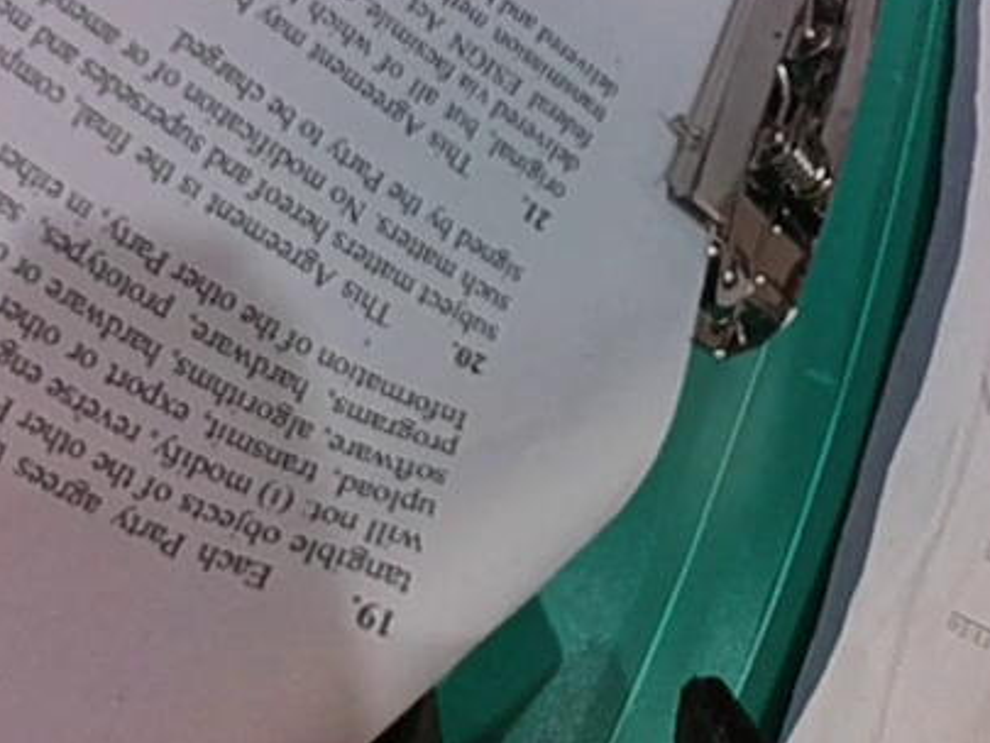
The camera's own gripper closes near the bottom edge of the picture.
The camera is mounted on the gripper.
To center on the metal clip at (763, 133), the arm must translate right.
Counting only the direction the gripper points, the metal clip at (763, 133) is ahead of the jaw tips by 5.9 cm.
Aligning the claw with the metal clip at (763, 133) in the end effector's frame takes 3.2 cm to the right and 5.6 cm up.
